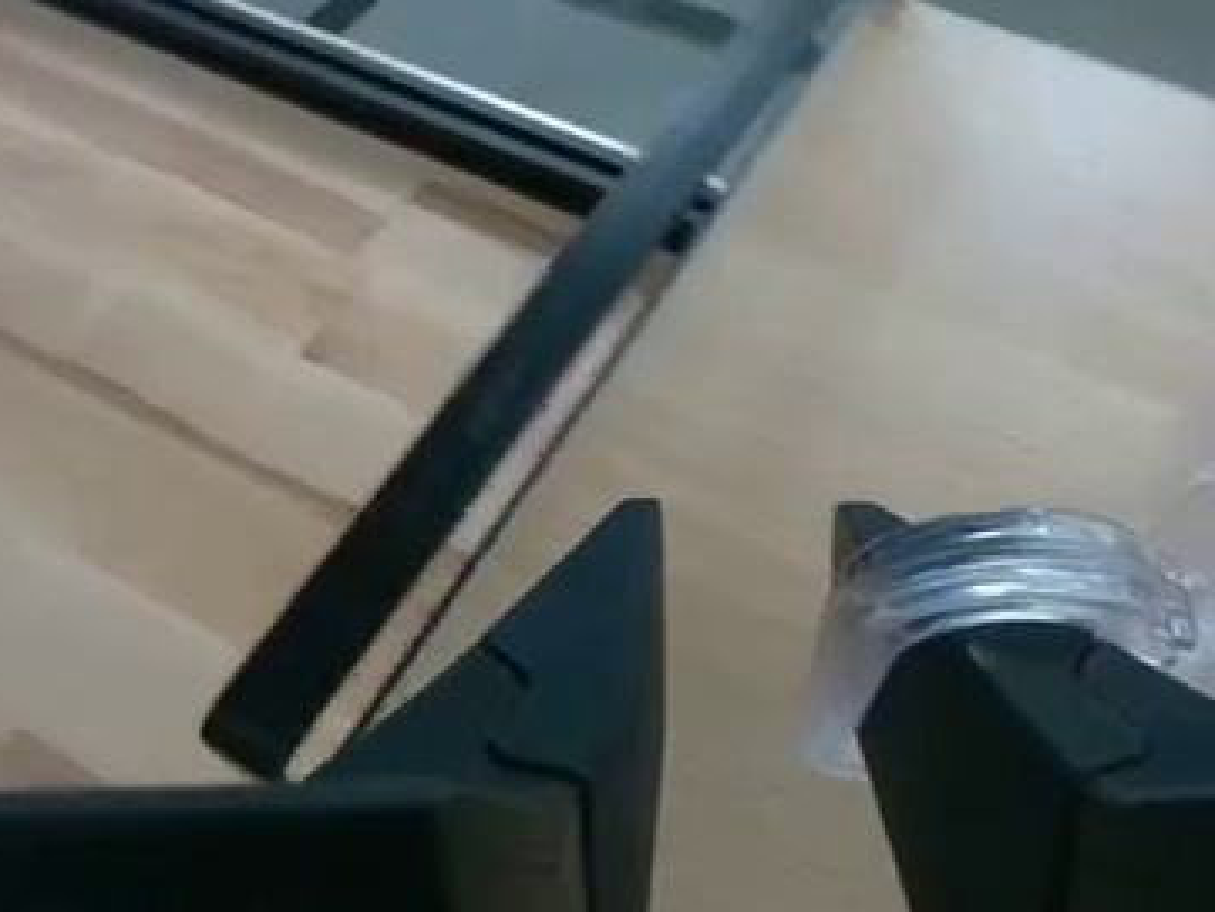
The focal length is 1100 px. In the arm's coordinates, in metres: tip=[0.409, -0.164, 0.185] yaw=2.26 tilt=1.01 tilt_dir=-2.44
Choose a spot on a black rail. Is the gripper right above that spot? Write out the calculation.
Black rail: pixel (607, 294)
Going straight down, the gripper lands at: (755, 713)
Error right in the picture ~ -0.020 m
Error up in the picture ~ 0.046 m
Picture right, in the arm's axes = (cos(yaw), sin(yaw)) = (cos(2.26), sin(2.26)) = (-0.636, 0.772)
Picture up, in the arm's axes = (-sin(yaw), cos(yaw)) = (-0.772, -0.636)
Move = error right * picture right + error up * picture up = -0.020 * (-0.636, 0.772) + 0.046 * (-0.772, -0.636) = (-0.023, -0.045) m
Target = tip + move = (0.409, -0.164) + (-0.023, -0.045) = (0.386, -0.209) m
Distance to move = sqrt((-0.023)**2 + (-0.045)**2) = 0.051 m
Lined up (within 0.02 m)? 0.051 >= 0.02, so no
